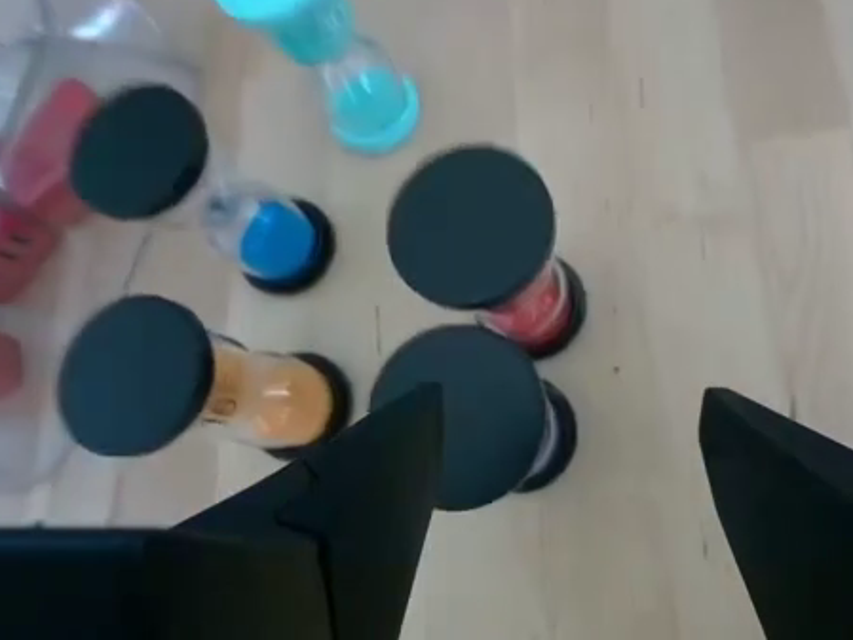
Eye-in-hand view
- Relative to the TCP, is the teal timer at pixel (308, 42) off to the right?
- no
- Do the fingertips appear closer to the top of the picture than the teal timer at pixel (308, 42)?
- no
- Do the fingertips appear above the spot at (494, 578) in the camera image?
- yes
